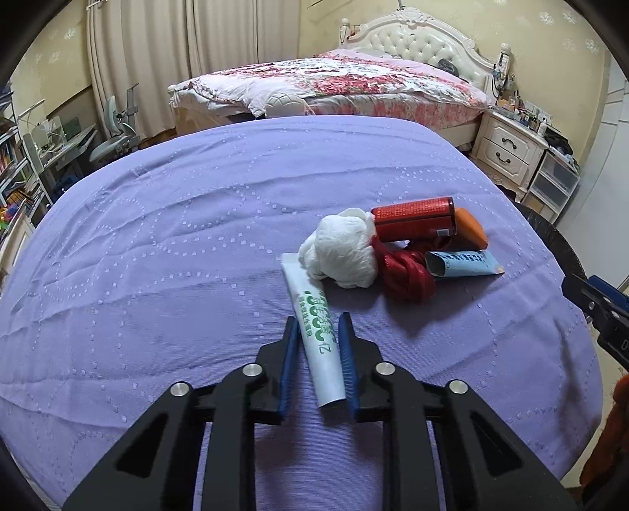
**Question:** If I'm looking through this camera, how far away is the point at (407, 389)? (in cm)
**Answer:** It's 6.5 centimetres away.

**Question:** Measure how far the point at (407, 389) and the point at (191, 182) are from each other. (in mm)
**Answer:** About 252 millimetres, straight-line.

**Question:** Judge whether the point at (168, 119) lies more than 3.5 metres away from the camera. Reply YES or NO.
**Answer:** NO.

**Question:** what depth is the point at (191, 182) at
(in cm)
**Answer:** 21.6 centimetres, roughly.

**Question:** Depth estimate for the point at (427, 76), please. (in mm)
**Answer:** That's 1096 millimetres.

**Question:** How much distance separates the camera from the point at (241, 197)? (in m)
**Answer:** That's 0.196 metres.

